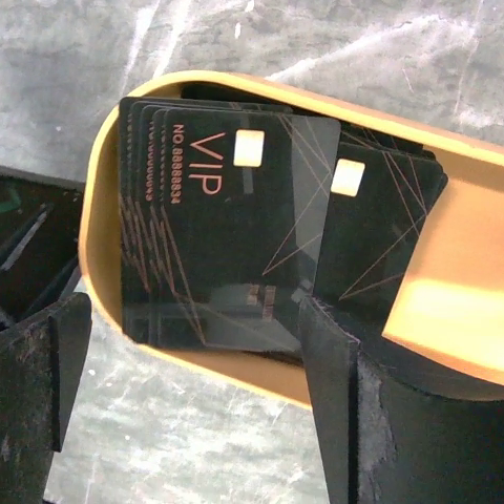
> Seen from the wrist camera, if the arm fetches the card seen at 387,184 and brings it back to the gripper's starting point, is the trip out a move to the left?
no
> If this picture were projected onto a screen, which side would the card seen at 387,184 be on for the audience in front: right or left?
right
